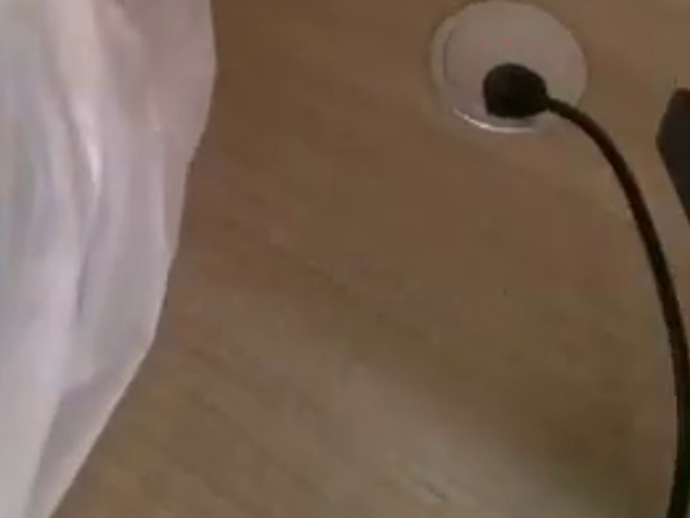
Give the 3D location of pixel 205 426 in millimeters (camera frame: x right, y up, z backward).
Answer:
(-46, -54, -285)

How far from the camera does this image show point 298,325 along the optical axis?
0.982 feet

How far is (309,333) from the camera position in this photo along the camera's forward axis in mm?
298

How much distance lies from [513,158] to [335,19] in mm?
90

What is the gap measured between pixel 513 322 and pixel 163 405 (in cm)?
12.1

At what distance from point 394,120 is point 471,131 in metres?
0.029

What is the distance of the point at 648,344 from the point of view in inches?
12.11

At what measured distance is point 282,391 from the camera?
290mm

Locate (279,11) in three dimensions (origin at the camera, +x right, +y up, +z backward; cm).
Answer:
(-2.7, 10.1, -34.8)

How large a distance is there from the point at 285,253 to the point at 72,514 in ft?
0.362

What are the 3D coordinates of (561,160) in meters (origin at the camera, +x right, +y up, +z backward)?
(0.079, 0.037, -0.330)

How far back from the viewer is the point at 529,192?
32.4 centimetres

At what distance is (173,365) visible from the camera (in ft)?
0.957

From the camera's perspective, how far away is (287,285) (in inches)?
12.00

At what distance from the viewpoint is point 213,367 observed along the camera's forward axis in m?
0.292

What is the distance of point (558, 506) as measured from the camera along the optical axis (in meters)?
0.286

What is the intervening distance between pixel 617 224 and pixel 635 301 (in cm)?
2.9

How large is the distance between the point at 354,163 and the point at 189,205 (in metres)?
0.063
